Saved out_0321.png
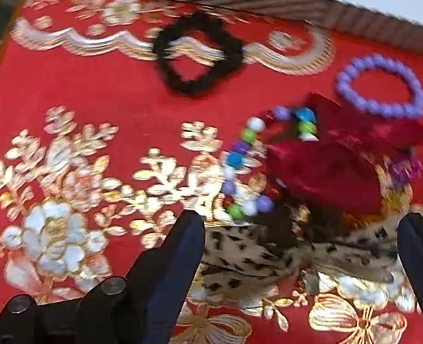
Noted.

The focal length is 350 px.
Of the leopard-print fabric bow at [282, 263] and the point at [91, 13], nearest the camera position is the leopard-print fabric bow at [282, 263].
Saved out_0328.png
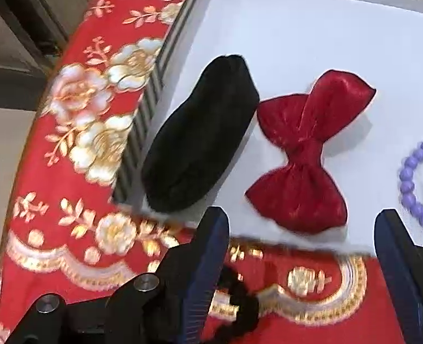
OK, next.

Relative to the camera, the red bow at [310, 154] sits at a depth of 20.4 centimeters.
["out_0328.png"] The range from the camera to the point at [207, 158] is 20.5 centimeters.
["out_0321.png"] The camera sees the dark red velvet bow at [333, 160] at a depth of 17.3 centimeters.
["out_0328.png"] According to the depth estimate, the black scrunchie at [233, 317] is 20.6 centimeters from the camera.
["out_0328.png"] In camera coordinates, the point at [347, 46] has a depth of 25.2 centimeters.
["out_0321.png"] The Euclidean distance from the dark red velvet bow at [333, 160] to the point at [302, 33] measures 12.2 centimeters.
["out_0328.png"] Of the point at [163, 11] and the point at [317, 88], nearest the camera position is the point at [317, 88].
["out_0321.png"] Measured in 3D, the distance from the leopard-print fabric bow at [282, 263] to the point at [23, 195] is 17.7 centimeters.
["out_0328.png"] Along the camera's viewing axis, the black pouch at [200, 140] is 20.0 centimeters out.
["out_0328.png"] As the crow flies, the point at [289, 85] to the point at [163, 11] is 14.6 centimeters.
